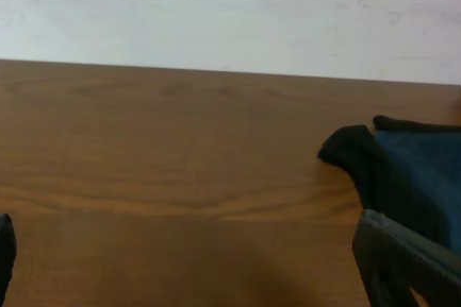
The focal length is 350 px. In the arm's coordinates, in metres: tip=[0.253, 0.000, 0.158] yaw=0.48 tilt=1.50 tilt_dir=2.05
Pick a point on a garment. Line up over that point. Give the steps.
Garment: at (438, 173)
Spot straight below the gripper: below the picture
Gap right in the picture ≈ 0.254 m
Gap up in the picture ≈ 0.200 m
Picture right, in the arm's axes = (cos(yaw), sin(yaw)) = (cos(0.48), sin(0.48)) = (0.887, 0.462)
Picture up, in the arm's axes = (-sin(yaw), cos(yaw)) = (-0.462, 0.887)
Move = gap right × picture right + gap up × picture up = 0.254 × (0.887, 0.462) + 0.200 × (-0.462, 0.887) = (0.133, 0.295) m
New position = tip + move = (0.253, 0.000) + (0.133, 0.295) = (0.386, 0.295) m
Distance to move = √(0.133² + 0.295²) = 0.324 m
Lined up before moving (within 0.02 m)? 0.324 ≥ 0.02, so no
